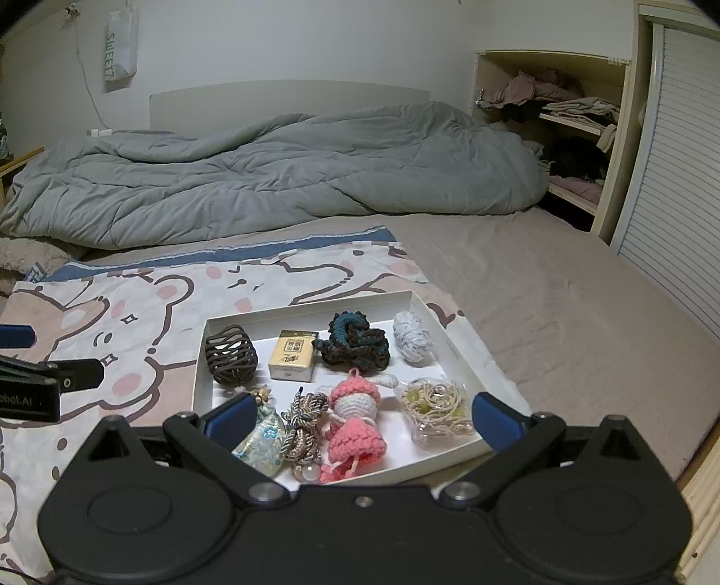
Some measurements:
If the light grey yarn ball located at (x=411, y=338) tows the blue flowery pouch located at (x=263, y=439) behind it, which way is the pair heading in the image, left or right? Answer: Right.
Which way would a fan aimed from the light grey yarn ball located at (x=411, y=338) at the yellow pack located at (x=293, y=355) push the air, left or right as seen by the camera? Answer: Left.
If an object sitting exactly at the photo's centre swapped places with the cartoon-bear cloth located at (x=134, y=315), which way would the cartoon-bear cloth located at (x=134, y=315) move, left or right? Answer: Right.
